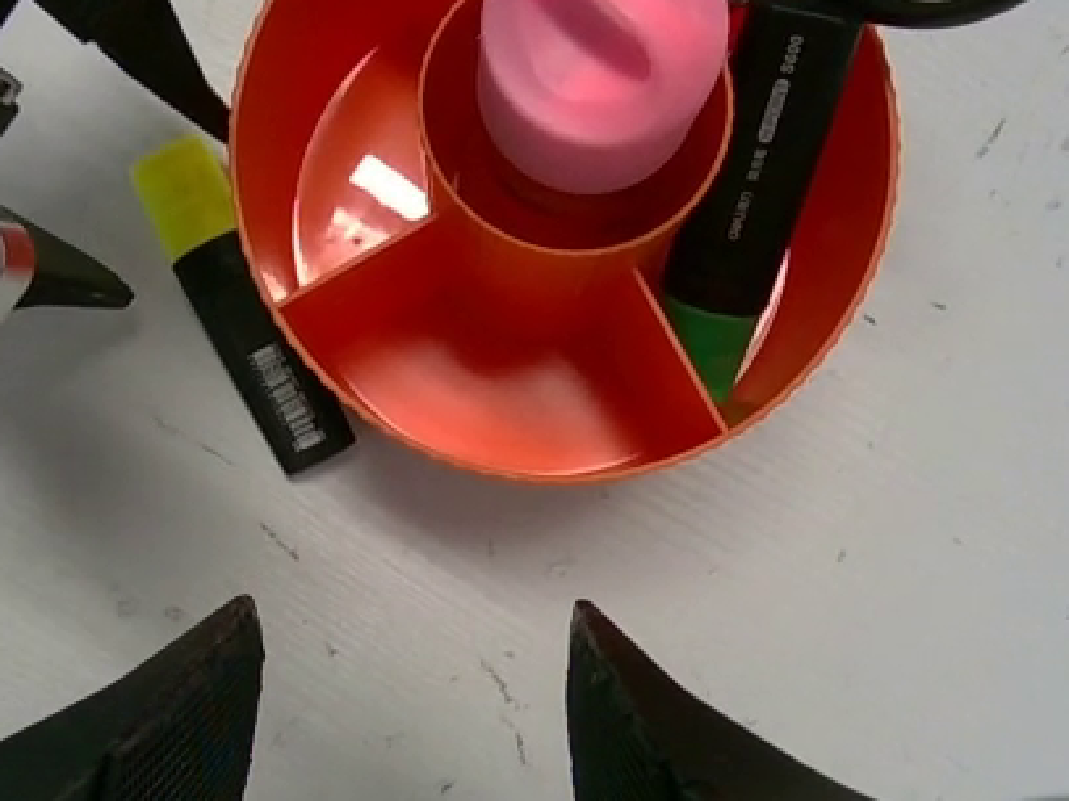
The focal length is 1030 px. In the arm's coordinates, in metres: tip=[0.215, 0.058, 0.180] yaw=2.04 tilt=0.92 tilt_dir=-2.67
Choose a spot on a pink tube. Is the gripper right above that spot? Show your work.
Pink tube: at (600, 40)
Spot straight below the gripper: (441, 579)
Offset right in the picture ≈ 0.029 m
Offset up in the picture ≈ 0.093 m
Picture right, in the arm's axes = (cos(yaw), sin(yaw)) = (cos(2.04), sin(2.04)) = (-0.452, 0.892)
Picture up, in the arm's axes = (-sin(yaw), cos(yaw)) = (-0.892, -0.452)
Move = offset right × picture right + offset up × picture up = 0.029 × (-0.452, 0.892) + 0.093 × (-0.892, -0.452) = (-0.096, -0.016) m
New position = tip + move = (0.215, 0.058) + (-0.096, -0.016) = (0.119, 0.042) m
Length of the move = √((-0.096)² + (-0.016)²) = 0.097 m
Lined up (within 0.02 m)? 0.097 ≥ 0.02, so no
